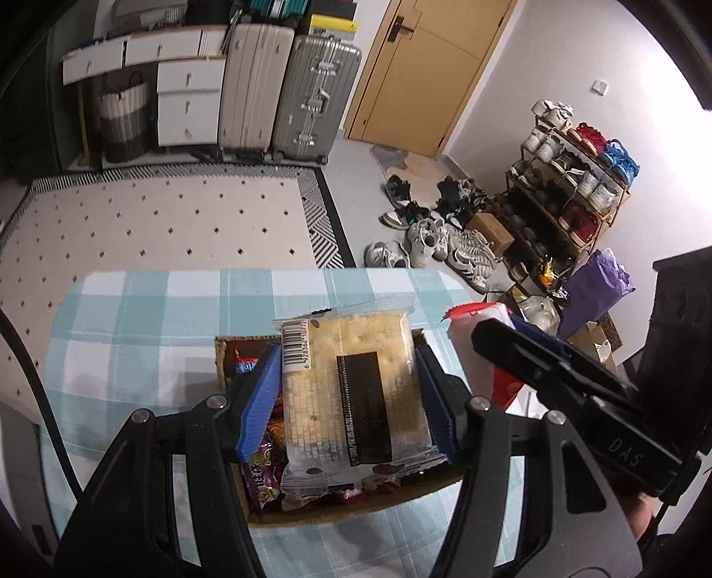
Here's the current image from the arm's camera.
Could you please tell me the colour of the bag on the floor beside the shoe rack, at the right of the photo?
It is purple.
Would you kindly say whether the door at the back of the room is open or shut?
The door at the back of the room is shut.
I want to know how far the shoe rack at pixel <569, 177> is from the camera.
~97.5 cm
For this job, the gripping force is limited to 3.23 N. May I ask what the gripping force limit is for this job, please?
It is 3.23 N.
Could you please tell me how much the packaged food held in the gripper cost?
I'm sorry, but the photo doesn't show what the packaged food cost, so I can't tell.
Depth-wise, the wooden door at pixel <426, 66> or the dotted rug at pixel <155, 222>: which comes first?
the dotted rug
